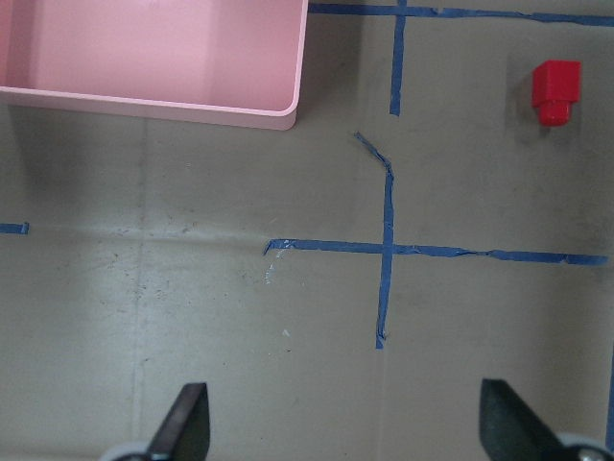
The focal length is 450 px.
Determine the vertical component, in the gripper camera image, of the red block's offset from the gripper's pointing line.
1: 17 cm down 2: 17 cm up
2
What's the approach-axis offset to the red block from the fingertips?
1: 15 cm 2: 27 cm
2
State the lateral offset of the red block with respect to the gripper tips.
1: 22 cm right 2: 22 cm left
1
